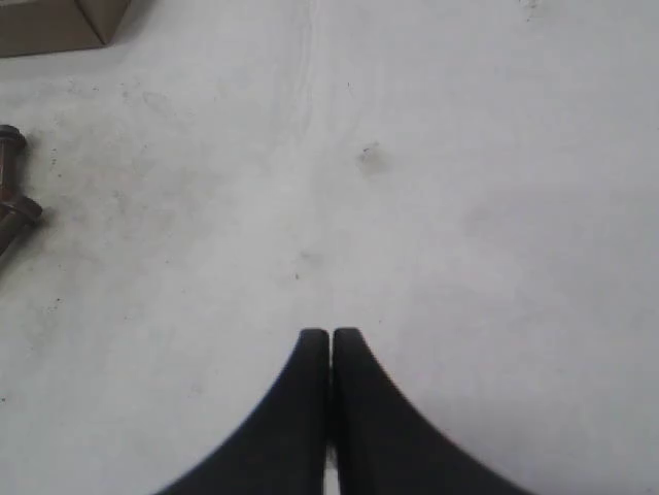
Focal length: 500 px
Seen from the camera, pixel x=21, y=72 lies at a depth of 344 millimetres.
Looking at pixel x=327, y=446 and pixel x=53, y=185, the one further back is pixel x=53, y=185.
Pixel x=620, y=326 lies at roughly 187 millimetres from the camera.
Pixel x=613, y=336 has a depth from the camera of 185 millimetres.
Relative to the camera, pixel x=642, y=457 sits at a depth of 162 millimetres.
